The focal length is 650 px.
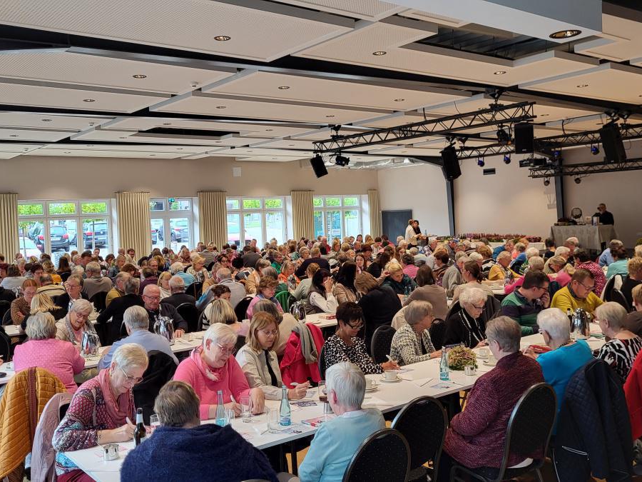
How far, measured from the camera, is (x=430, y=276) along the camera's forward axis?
269 inches

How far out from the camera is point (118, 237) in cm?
1798

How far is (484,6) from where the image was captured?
12.3ft

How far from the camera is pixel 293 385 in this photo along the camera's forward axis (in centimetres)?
419

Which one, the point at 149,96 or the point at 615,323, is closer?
the point at 615,323

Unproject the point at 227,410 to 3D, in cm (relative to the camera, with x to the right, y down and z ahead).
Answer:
(-52, 94, 362)

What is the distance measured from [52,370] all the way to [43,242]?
1382cm

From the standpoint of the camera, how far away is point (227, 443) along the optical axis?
8.52 feet

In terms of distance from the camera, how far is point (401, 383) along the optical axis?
171 inches

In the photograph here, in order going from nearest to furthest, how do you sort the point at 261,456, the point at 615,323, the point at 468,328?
the point at 261,456
the point at 615,323
the point at 468,328

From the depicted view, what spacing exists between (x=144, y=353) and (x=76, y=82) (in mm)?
4845

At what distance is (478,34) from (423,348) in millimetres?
4049

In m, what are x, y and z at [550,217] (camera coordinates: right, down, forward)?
(6.93, -0.71, 19.86)

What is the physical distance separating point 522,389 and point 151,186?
16271 mm

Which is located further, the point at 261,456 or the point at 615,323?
the point at 615,323

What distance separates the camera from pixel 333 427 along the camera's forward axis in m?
2.90

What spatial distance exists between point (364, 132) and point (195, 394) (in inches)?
442

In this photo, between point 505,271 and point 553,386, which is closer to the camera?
point 553,386

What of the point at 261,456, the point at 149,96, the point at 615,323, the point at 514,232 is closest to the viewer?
the point at 261,456

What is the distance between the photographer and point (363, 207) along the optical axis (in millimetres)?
23964

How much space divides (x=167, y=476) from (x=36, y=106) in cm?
763

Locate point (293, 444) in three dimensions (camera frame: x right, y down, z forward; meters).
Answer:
(-0.17, 1.22, 3.92)

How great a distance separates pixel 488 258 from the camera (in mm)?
10605
